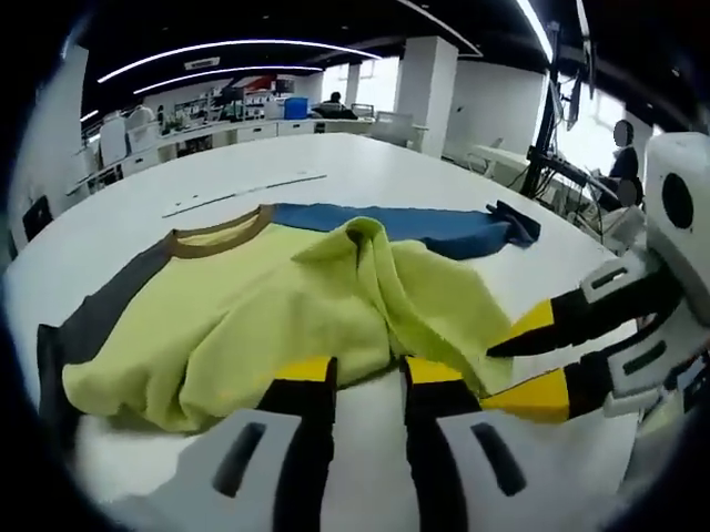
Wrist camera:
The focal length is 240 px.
- Please report the distance between the lens and the brown collar at (216,233).
- 21.5 centimetres.
- The thin pale strip at (244,191) or the blue sleeve at (411,222), which one's closer?
- The blue sleeve.
- How far is the point at (425,311) away from the thin pale strip at (244,191)?
- 32.7 centimetres.
- Which one is closer to the lens, the point at (395,358) or the point at (283,198), in this image?
- The point at (395,358).
- In three-dimensional space, how far apart are the blue sleeve at (411,222) and the brown collar at (216,233)?
- 22.1 centimetres.
- Judging by depth only, is the point at (540,223) nearer to the viewer than the point at (425,311)? (yes/no)
- No.
